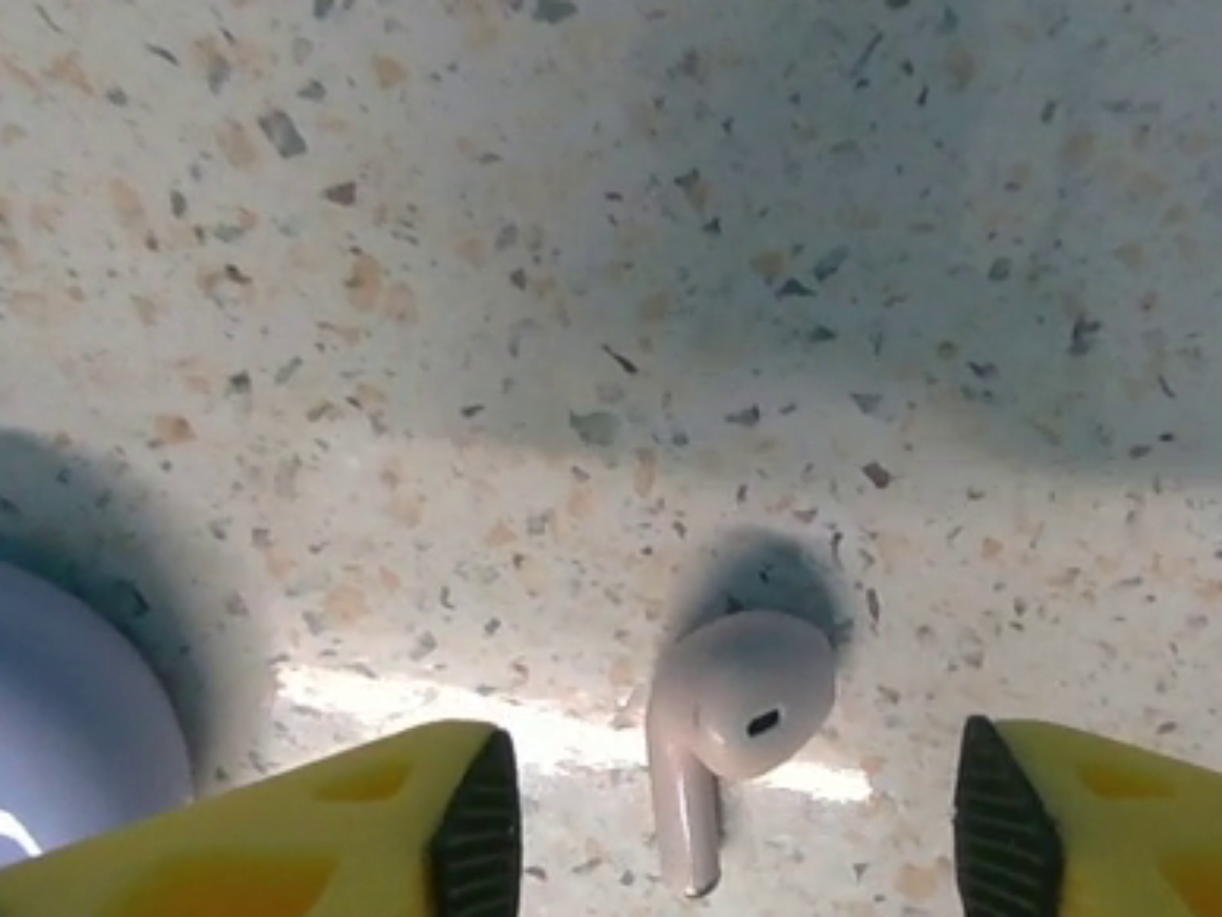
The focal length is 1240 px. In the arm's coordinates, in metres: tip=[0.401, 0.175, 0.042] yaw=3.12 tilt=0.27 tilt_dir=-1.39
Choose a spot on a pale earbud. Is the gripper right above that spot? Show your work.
Pale earbud: pixel (738, 688)
Spot straight below the gripper: (752, 625)
Error right in the image ≈ -0.001 m
Error up in the image ≈ -0.006 m
Image right, in the arm's axes = (cos(yaw), sin(yaw)) = (cos(3.12), sin(3.12)) = (-1.000, 0.022)
Image up, in the arm's axes = (-sin(yaw), cos(yaw)) = (-0.022, -1.000)
Move = error right · image right + error up · image up = -0.001 · (-1.000, 0.022) + (-0.006) · (-0.022, -1.000) = (0.001, 0.006) m
Target = tip + move = (0.401, 0.175) + (0.001, 0.006) = (0.402, 0.181) m
Length of the move = √(0.001² + 0.006²) = 0.006 m
Lined up (within 0.02 m)? 0.006 < 0.02, so yes
